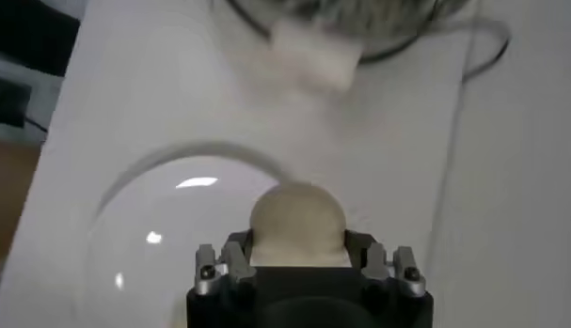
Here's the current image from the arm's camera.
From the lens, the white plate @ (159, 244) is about 41.7 centimeters away.
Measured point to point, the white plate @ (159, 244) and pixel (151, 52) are 26.5 centimeters apart.
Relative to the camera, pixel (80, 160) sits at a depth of 40.6 centimeters.
